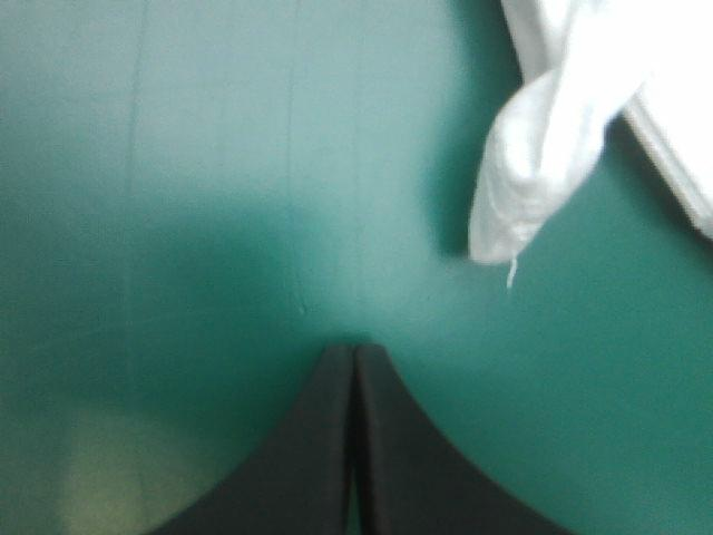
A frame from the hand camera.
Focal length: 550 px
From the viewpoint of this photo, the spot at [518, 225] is 108 mm away.
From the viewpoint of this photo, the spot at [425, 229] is 123 mm away.
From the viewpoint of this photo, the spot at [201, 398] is 117 mm away.
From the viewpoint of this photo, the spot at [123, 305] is 114 mm away.
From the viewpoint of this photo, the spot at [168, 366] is 116 mm away.
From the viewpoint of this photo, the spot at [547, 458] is 130 mm away.
